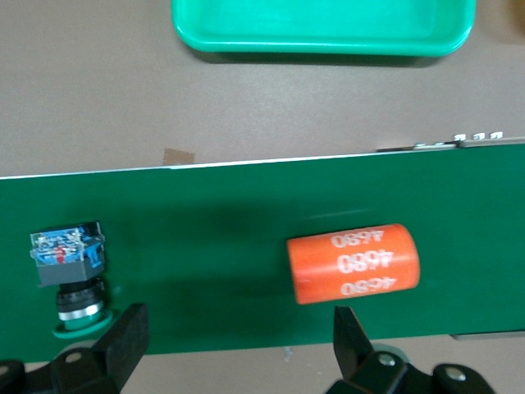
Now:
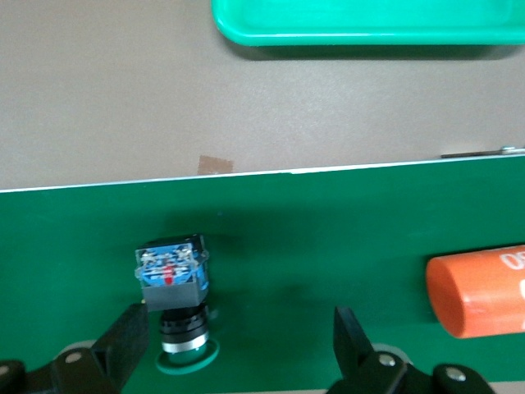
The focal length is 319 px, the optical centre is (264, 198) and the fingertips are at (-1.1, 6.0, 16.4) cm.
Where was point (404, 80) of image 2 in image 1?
[344, 84]
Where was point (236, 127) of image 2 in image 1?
[197, 123]
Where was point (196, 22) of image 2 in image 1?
[159, 28]
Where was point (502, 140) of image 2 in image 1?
[427, 137]
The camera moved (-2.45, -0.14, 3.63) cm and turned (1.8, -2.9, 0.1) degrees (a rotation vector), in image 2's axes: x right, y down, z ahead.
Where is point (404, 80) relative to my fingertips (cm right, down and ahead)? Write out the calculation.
Same point in image 1: (344, 84)
Lens distortion: small
Without the rotation = (344, 84) rotated by (-1.8, 2.9, -0.1) degrees = (360, 94)
Disparity in x = 360 - 404 = -44 px
Pixels from centre = 360 - 264 = 96 px
Depth = (focal length × move right - pixels from centre × move ahead) / disparity = (319 × (-2.45) - 96 × 3.63) / (-44) = (-781.55 - 348.48) / (-44) = -1130.03 / (-44) = 25.7 cm
Right of the camera ≈ 11.4 cm
Down from the camera ≈ -9.6 cm
Offset = (right, down, depth) - fingertips = (11.4, -9.6, 25.7) - (-1.1, 6.0, 16.4) = (12.5, -15.6, 9.3) cm
Would the fingertips close on that exact spot? no
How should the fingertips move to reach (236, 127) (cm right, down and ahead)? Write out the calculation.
Same point in image 1: (197, 123)
Lens distortion: small
Without the rotation = (197, 123) rotated by (-1.8, 2.9, -0.1) degrees = (214, 134)
Disparity in x = 214 - 236 = -22 px
Pixels from centre = 214 - 264 = -50 px
Depth = (focal length × move right - pixels from centre × move ahead) / disparity = (319 × (-2.45) - (-50) × 3.63) / (-22) = (-781.55 - (-181.5)) / (-22) = -600.05 / (-22) = 27.3 cm
Right of the camera = (x - centre x) × depth / focal length = (236 - 264) × 27.3 / 319 = -2.4 cm
Down from the camera = (y - centre y) × depth / focal length = (127 - 198) × 27.3 / 319 = -6.1 cm
Offset = (right, down, depth) - fingertips = (-2.4, -6.1, 27.3) - (-1.1, 6.0, 16.4) = (-1.3, -12.1, 10.9) cm
Would the fingertips close on that exact spot? no
